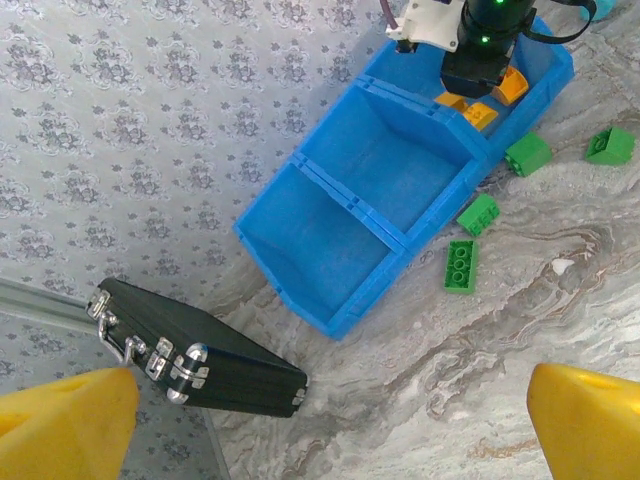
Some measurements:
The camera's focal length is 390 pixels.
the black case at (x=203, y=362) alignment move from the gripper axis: Left by 13 cm, down by 22 cm
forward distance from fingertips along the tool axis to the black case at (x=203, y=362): 24 cm
